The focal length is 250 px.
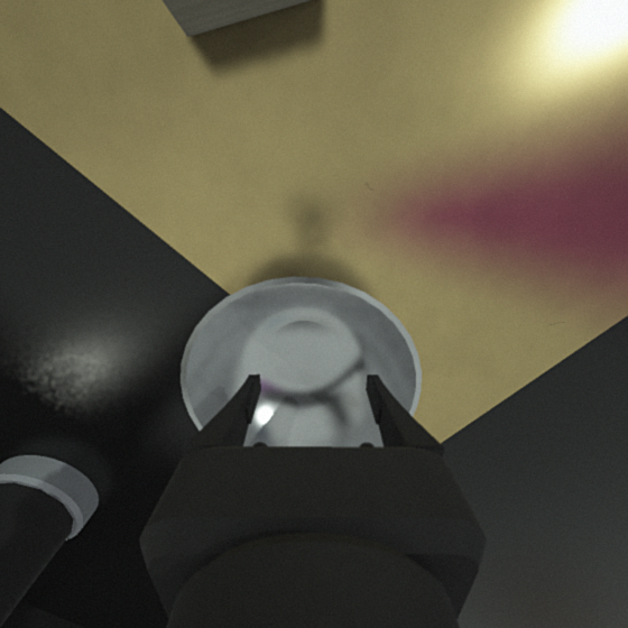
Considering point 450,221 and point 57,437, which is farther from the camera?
point 57,437

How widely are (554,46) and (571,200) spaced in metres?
0.078

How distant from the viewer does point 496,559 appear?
279 millimetres

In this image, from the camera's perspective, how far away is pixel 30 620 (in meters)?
0.301

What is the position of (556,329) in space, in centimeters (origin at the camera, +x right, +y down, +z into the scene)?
(17.3, 1.1, 18.2)

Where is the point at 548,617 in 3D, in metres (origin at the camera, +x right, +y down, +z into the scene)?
(0.299, 0.386, 0.324)

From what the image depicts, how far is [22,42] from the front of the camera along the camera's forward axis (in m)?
0.125

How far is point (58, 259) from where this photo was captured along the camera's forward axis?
0.163 metres

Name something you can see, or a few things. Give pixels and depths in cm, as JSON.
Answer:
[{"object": "bowl", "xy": [301, 361], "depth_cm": 18.5}]

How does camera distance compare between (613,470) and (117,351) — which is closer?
(117,351)

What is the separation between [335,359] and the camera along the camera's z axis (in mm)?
185

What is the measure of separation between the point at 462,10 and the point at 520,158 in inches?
3.02

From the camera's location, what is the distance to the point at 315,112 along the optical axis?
0.136 metres

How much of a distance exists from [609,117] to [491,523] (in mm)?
340

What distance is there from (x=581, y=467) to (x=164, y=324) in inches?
14.74

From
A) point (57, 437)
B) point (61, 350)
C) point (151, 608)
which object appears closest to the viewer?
point (61, 350)

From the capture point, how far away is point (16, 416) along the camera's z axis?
20.7 centimetres

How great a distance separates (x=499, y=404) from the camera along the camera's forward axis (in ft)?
0.673
